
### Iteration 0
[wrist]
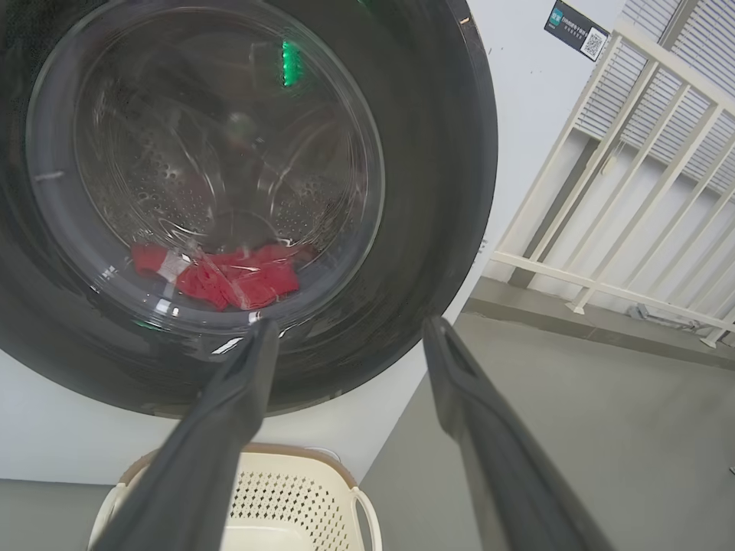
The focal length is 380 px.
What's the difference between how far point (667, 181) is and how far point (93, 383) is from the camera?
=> Looks like 950 mm.
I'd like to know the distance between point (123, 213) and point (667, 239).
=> My estimate is 1757 mm.
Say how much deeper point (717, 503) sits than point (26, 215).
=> That's about 589 mm.

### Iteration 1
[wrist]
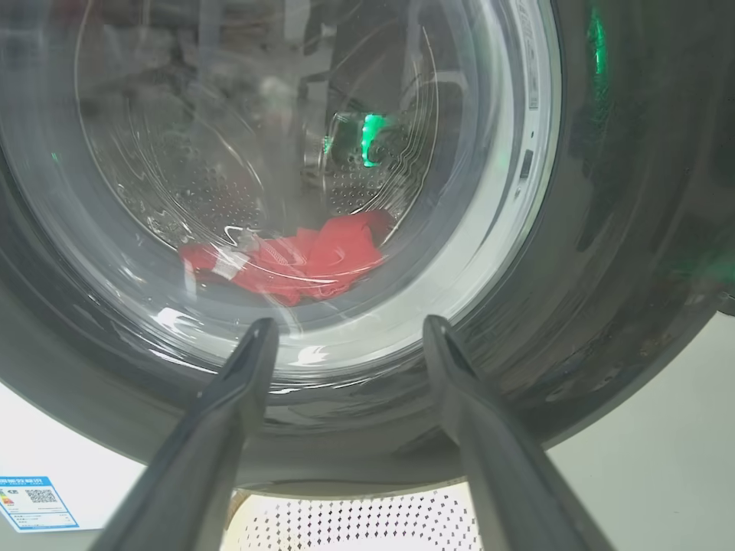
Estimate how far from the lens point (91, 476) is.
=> 354 mm from the camera.

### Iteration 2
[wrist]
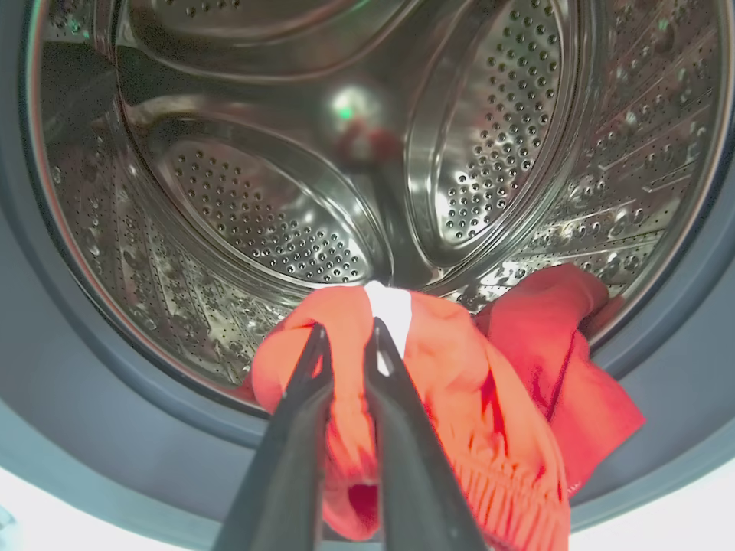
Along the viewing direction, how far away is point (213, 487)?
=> It's 183 mm away.
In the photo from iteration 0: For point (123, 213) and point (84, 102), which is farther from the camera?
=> Point (123, 213) lies farther out.
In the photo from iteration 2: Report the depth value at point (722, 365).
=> Close to 154 mm.
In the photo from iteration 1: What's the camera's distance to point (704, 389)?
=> Roughly 791 mm from the viewpoint.
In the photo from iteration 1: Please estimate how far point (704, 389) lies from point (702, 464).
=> 243 mm
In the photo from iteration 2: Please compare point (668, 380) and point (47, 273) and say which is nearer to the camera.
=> Point (47, 273), by the look of it.
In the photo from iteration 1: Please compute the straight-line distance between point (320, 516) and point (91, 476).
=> My estimate is 242 mm.
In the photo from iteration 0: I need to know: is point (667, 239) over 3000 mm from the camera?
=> No
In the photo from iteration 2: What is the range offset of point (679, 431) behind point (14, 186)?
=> The gap is 52 mm.
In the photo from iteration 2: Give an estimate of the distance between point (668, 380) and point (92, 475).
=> That's roughly 252 mm.
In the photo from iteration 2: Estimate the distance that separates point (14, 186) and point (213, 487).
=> About 159 mm apart.
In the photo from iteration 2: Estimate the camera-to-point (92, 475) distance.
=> I'd estimate 139 mm.
